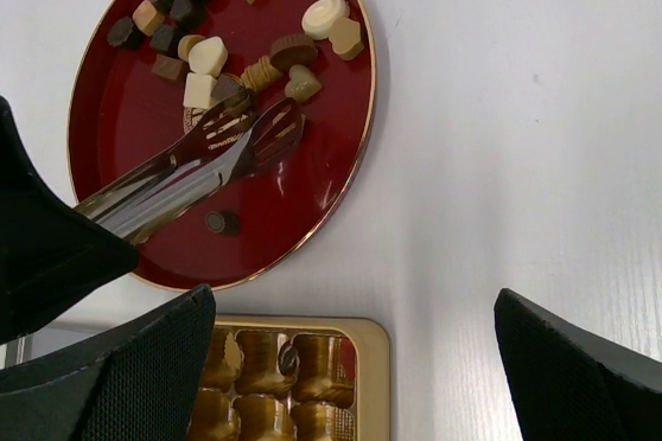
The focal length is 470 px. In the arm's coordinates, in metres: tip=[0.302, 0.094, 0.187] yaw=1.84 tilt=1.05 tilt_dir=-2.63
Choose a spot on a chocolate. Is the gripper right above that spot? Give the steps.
Chocolate: at (123, 34)
Going straight down, the gripper lands at: (457, 300)
Error right in the image ≈ -0.291 m
Error up in the image ≈ 0.236 m
Image right, in the arm's axes = (cos(yaw), sin(yaw)) = (cos(1.84), sin(1.84)) = (-0.266, 0.964)
Image up, in the arm's axes = (-sin(yaw), cos(yaw)) = (-0.964, -0.266)
Move = error right × image right + error up × image up = -0.291 × (-0.266, 0.964) + 0.236 × (-0.964, -0.266) = (-0.150, -0.343) m
Goal = tip + move = (0.302, 0.094) + (-0.150, -0.343) = (0.152, -0.249) m
Length of the move = √((-0.150)² + (-0.343)²) = 0.374 m
Lined up (within 0.02 m)? 0.374 ≥ 0.02, so no
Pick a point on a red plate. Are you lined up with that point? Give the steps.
Red plate: at (126, 112)
Going straight down, the gripper lands at: (457, 300)
Error right in the image ≈ -0.304 m
Error up in the image ≈ 0.172 m
Image right, in the arm's axes = (cos(yaw), sin(yaw)) = (cos(1.84), sin(1.84)) = (-0.266, 0.964)
Image up, in the arm's axes = (-sin(yaw), cos(yaw)) = (-0.964, -0.266)
Move = error right × image right + error up × image up = -0.304 × (-0.266, 0.964) + 0.172 × (-0.964, -0.266) = (-0.085, -0.339) m
Goal = tip + move = (0.302, 0.094) + (-0.085, -0.339) = (0.217, -0.245) m
Length of the move = √((-0.085)² + (-0.339)²) = 0.349 m
Lined up (within 0.02 m)? 0.349 ≥ 0.02, so no
